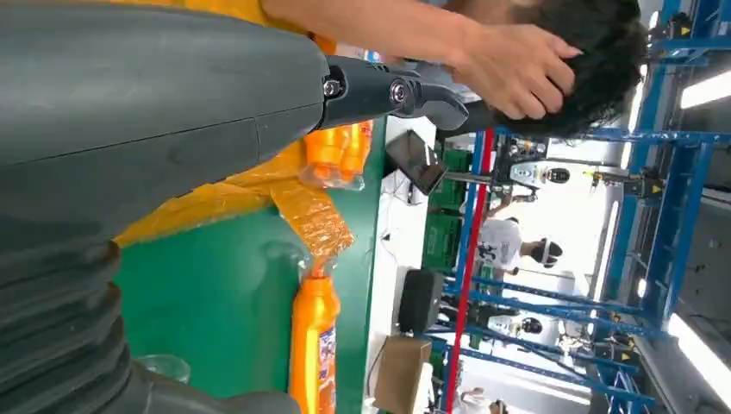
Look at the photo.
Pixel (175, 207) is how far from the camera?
~35.4 cm
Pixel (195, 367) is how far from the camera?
~40.6 cm
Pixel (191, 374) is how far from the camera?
~40.4 cm
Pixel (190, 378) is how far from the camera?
~40.3 cm
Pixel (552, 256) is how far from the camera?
~252.9 cm
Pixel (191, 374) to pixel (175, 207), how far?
~19.1 cm
